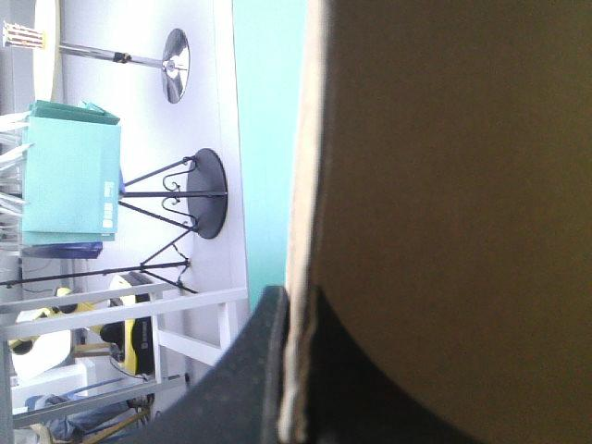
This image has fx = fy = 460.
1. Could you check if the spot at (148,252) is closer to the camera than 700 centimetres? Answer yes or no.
Yes
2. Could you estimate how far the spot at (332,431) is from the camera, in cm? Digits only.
6.0
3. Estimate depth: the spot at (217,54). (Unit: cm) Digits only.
287.9
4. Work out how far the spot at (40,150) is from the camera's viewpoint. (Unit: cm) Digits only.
227.9
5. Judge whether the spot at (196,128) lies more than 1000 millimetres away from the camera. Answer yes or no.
Yes
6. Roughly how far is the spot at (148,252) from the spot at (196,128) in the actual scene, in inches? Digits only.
47.7
